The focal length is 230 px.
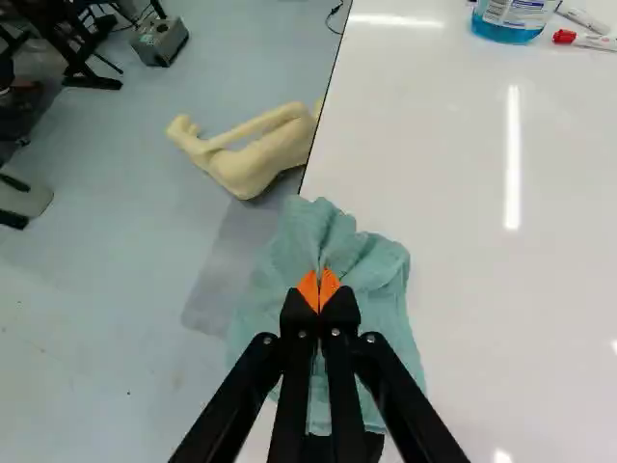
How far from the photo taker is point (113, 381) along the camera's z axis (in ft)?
3.167

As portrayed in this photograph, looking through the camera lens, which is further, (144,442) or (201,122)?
(201,122)

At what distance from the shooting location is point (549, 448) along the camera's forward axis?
0.184 meters

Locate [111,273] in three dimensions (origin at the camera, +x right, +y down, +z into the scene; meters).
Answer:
(-1.032, 0.165, 1.132)

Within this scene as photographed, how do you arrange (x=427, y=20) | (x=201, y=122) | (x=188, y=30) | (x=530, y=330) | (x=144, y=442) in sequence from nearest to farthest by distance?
(x=530, y=330)
(x=427, y=20)
(x=144, y=442)
(x=201, y=122)
(x=188, y=30)

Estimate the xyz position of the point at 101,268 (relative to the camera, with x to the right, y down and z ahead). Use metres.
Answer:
(-1.096, 0.143, 1.146)

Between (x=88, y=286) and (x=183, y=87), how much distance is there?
135.7 centimetres

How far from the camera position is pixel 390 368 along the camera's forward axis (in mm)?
107

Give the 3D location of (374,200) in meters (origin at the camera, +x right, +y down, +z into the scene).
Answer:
(0.068, -0.048, 0.277)

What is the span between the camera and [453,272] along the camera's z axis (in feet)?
0.794

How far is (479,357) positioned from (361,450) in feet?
0.645

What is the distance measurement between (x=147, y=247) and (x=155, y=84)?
1244 mm

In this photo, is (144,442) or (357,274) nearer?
(357,274)

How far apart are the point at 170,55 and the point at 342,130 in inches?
81.33

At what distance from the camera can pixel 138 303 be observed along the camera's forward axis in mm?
1069

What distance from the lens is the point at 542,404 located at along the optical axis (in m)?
0.196

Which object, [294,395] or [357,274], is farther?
[357,274]

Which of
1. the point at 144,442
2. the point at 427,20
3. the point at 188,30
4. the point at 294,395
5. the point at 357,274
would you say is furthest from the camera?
the point at 188,30

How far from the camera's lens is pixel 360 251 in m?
0.200

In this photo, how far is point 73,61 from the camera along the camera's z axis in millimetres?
1516

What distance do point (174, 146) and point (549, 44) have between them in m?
1.621

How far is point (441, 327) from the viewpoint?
8.85 inches

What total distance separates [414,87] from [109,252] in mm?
1507
